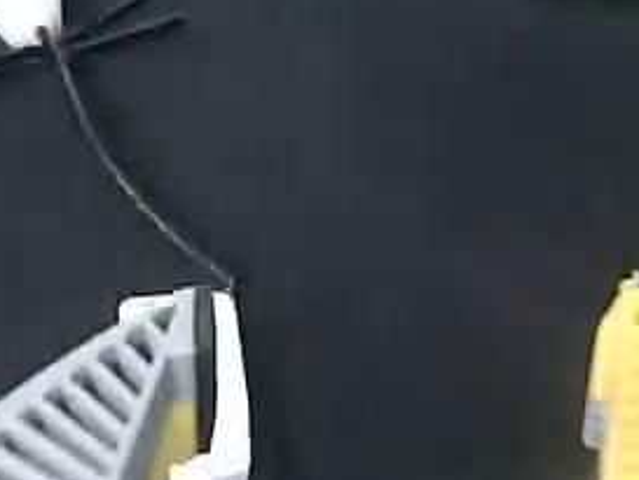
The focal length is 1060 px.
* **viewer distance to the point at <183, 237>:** 30.8 cm
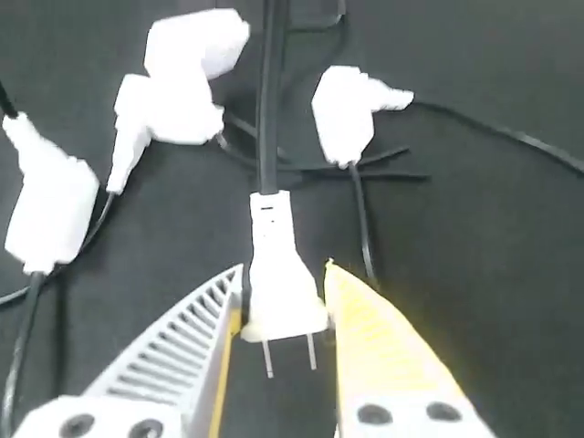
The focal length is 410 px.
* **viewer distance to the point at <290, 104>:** 26.5 cm
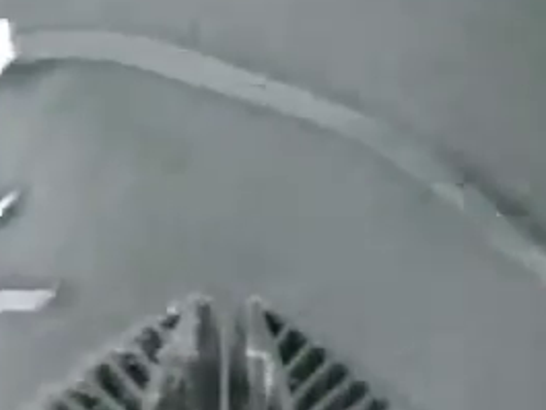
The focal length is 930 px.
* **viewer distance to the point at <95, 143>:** 19.4 cm
